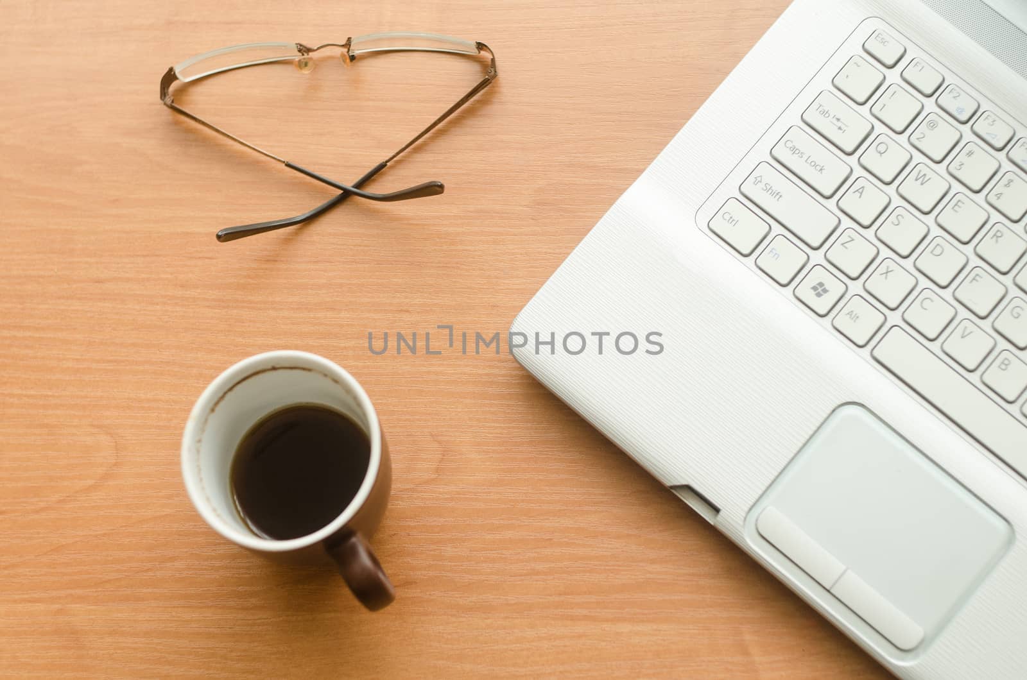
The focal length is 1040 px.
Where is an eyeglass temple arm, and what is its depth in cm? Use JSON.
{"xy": [373, 172], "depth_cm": 45.8}
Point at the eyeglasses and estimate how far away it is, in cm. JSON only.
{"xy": [308, 64], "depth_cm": 46.9}
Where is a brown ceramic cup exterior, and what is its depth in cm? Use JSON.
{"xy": [246, 411], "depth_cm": 39.6}
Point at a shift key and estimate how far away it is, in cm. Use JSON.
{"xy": [790, 206], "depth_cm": 41.3}
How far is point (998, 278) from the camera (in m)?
0.40
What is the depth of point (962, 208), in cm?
40.8
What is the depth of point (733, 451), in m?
0.40
